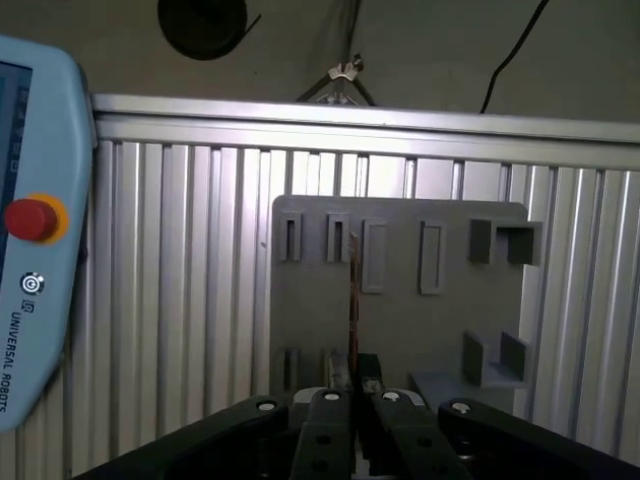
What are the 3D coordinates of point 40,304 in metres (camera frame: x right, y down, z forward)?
(-0.209, 0.048, 0.295)

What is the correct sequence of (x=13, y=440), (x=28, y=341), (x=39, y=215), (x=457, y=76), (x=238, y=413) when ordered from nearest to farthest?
(x=238, y=413) < (x=39, y=215) < (x=28, y=341) < (x=13, y=440) < (x=457, y=76)

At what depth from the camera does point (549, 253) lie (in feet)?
1.10

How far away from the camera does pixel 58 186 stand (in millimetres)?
290

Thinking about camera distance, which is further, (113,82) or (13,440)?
(113,82)

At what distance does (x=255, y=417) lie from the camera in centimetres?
10.2

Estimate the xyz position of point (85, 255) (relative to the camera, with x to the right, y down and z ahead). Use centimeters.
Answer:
(-19.1, 1.2, 32.5)

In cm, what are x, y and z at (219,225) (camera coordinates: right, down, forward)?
(-8.1, -1.2, 32.7)

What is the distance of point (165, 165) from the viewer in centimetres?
32.5

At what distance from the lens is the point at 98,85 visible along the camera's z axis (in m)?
1.10

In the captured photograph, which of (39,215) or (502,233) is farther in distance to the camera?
(502,233)

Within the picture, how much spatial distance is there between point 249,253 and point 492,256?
7.33 inches

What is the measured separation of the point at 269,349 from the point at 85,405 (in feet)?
0.54

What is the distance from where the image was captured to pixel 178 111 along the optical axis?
1.045ft

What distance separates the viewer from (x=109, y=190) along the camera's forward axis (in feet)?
1.06

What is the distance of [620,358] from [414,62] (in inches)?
37.64

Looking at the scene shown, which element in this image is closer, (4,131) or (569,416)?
(4,131)

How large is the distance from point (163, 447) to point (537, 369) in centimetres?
34.3

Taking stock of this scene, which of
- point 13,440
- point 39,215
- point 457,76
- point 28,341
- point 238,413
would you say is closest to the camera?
point 238,413

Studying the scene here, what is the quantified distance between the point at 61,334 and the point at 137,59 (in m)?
1.02

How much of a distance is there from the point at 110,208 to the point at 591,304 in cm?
40.9

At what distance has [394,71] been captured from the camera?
109.6 centimetres

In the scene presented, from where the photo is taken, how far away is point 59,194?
0.29 meters
